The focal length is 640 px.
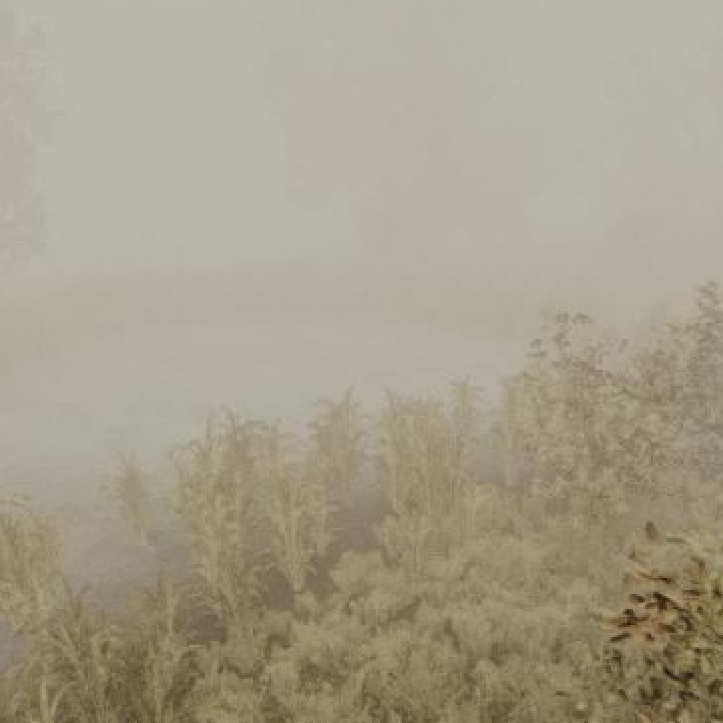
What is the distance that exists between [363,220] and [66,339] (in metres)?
17.4

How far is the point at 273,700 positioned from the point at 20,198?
23.7m

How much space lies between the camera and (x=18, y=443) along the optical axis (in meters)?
14.5

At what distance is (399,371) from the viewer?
1933 centimetres

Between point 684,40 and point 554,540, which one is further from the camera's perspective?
point 684,40

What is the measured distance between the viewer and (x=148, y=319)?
27.5 m

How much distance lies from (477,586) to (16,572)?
5955 millimetres

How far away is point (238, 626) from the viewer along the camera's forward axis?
729 centimetres

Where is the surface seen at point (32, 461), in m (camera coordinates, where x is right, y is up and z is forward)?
(-7.12, -2.20, 13.46)

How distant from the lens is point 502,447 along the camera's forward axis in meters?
12.0

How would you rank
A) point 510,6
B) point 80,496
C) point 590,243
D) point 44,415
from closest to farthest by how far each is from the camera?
point 80,496, point 44,415, point 510,6, point 590,243

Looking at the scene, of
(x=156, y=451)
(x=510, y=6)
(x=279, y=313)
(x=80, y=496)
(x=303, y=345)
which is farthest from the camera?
(x=510, y=6)

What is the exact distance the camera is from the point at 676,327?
33.6 feet

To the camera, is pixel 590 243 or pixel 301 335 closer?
pixel 301 335

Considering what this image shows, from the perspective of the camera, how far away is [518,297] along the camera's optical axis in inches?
908

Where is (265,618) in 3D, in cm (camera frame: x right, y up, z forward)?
(-121, -326, 765)

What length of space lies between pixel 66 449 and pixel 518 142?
32.1m

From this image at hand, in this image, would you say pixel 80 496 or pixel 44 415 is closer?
pixel 80 496

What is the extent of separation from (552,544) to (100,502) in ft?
26.3

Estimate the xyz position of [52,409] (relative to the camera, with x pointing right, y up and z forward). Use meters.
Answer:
(-8.21, -1.33, 16.73)

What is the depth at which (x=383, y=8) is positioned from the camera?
32.9m
